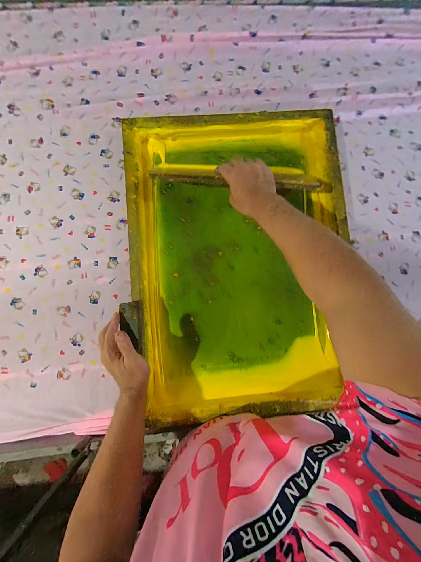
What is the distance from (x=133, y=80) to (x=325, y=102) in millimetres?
525

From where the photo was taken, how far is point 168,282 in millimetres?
506

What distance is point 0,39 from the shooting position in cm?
54.7

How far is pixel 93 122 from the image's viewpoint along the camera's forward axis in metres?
0.536

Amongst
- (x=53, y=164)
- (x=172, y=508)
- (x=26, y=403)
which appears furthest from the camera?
(x=53, y=164)

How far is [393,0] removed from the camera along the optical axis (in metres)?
0.646

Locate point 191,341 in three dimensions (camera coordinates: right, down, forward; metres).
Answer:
(-0.047, 0.150, 0.496)

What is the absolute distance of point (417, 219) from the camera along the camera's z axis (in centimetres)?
56.2

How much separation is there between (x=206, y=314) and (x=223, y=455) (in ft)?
0.888

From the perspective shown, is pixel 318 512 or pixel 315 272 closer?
pixel 318 512

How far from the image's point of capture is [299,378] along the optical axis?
18.79 inches

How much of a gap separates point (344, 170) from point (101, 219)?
662 millimetres

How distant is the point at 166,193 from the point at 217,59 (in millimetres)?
410

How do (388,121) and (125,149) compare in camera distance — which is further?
(388,121)

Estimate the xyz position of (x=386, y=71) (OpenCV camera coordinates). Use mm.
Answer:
(509, -605, 608)

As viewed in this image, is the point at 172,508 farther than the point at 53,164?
No

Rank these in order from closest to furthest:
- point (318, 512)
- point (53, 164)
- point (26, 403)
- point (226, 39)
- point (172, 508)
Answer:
point (318, 512)
point (172, 508)
point (26, 403)
point (53, 164)
point (226, 39)

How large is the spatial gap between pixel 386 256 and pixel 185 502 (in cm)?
67.4

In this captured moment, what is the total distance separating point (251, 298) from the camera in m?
0.517

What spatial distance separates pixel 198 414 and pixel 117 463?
0.565ft

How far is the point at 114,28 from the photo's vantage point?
1.853 ft

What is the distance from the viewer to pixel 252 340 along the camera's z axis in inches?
19.84

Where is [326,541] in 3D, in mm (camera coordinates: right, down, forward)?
(88, 199, 153)
